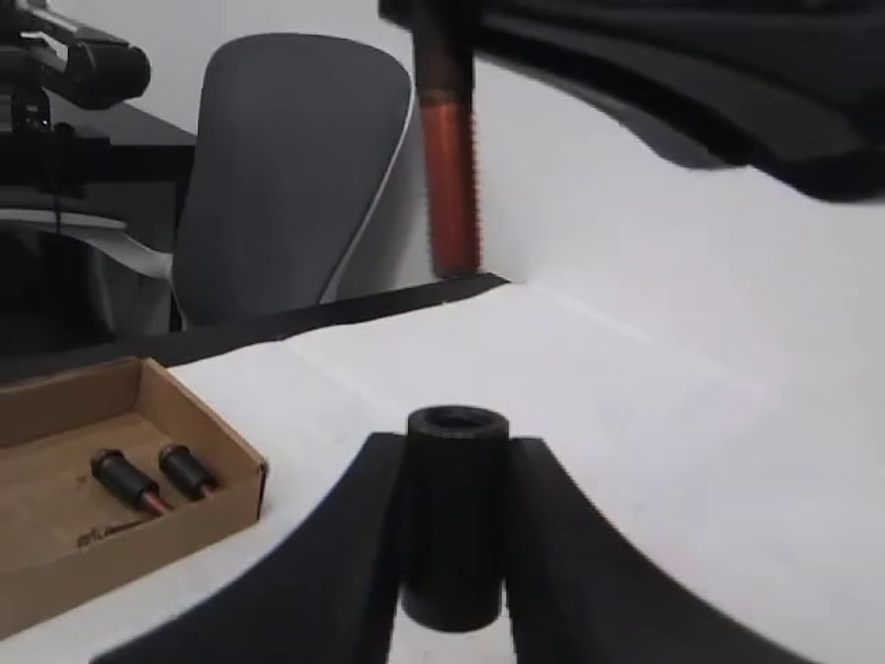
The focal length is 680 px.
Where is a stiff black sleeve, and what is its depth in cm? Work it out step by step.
Location: (455, 526)
Opposite edges: (449, 631), (459, 406)
Apparent span = sqrt((459 - 449)^2 + (631 - 406)^2) = 225 px
Physical span: about 3.6 cm
Depth = focal length * physical span / apparent span = 680 * 3.6 / 225 = 10.9 cm
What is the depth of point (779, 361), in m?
0.727
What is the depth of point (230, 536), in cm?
40.6
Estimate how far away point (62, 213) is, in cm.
112.8
